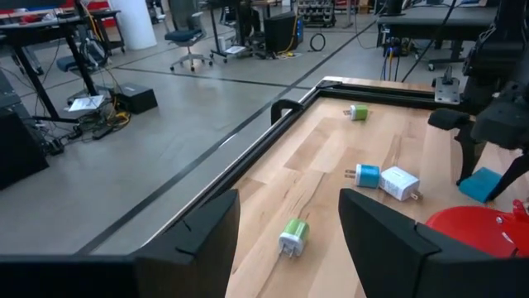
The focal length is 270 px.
[request] How much more must the gripper move forward for its fingers to be level with the block at 481,184, in cm? Number only.
[reply] 24
[request] I need to line up with the block at 481,184. How far sideways, in cm?
[reply] right by 29
